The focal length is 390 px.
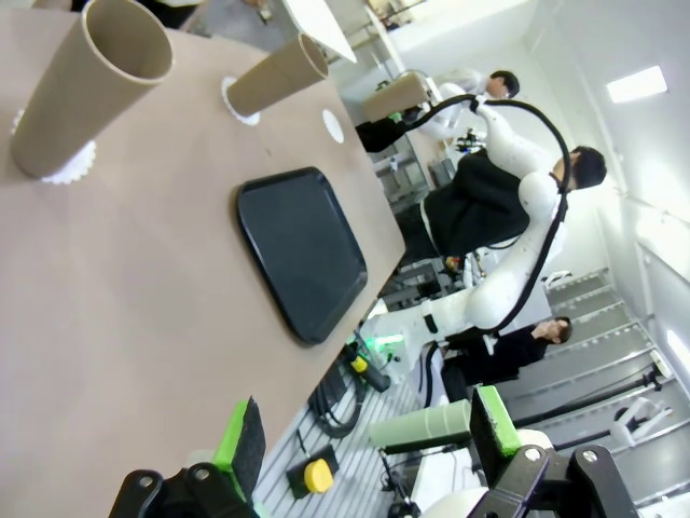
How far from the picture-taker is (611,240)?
14.038 feet

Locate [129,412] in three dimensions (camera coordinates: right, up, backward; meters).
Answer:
(-0.188, -0.130, -0.295)

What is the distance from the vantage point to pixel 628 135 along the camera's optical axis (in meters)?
3.005

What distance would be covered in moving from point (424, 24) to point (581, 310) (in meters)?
3.990

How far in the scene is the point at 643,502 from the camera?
6.200 feet

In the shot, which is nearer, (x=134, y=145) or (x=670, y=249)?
(x=134, y=145)

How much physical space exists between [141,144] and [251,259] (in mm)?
214

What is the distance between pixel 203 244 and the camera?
1.488 ft

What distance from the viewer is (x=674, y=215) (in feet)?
8.377

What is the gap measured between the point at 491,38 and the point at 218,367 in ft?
15.526

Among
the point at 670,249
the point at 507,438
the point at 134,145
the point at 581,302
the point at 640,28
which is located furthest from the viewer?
the point at 581,302

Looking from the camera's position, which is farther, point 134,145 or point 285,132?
point 285,132

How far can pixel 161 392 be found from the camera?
1.094 ft

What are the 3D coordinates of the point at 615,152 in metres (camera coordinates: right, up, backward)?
(2.916, 1.213, -3.401)

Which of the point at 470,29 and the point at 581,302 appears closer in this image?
the point at 470,29

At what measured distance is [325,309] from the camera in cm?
65.2

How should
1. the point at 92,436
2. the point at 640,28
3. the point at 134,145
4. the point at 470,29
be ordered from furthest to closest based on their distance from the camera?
the point at 470,29 > the point at 640,28 > the point at 134,145 > the point at 92,436

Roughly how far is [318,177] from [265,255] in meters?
0.293

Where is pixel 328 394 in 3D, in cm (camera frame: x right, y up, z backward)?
(-3.3, -27.5, -81.3)

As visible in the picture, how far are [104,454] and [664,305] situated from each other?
461.6 centimetres

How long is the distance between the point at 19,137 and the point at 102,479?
0.955 feet

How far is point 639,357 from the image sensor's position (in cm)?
318.2

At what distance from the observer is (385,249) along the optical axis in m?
1.026
